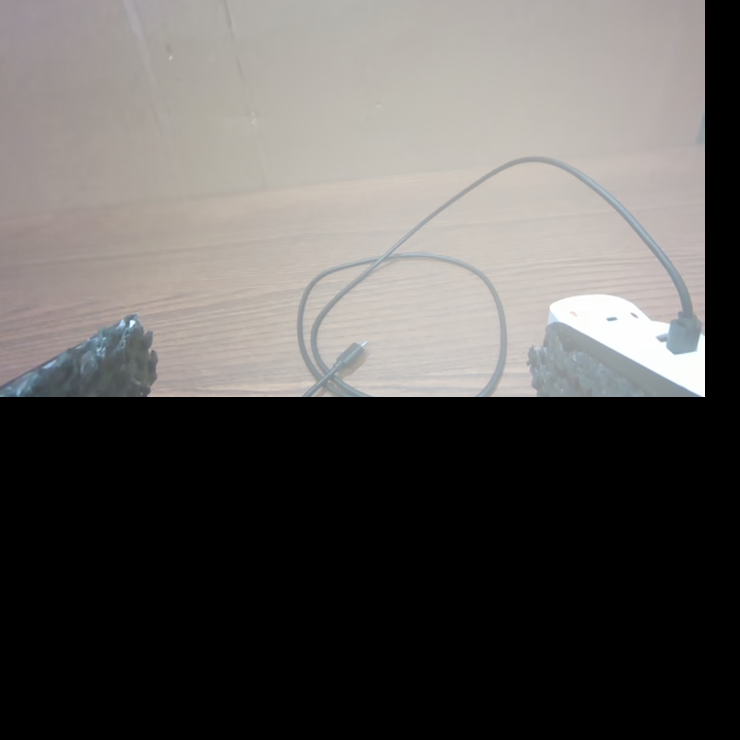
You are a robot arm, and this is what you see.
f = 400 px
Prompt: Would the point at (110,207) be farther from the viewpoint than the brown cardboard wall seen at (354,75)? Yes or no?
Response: Yes.

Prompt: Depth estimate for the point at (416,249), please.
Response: The point at (416,249) sits about 18 inches away.

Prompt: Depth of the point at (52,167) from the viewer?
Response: Depth: 26 inches.

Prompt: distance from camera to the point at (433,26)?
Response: Roughly 21 inches from the viewpoint.

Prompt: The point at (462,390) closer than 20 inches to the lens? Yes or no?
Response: Yes.

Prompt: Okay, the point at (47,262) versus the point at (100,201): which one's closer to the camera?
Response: The nearer one is the point at (47,262).

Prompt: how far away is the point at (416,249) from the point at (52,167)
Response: That's roughly 24 inches.

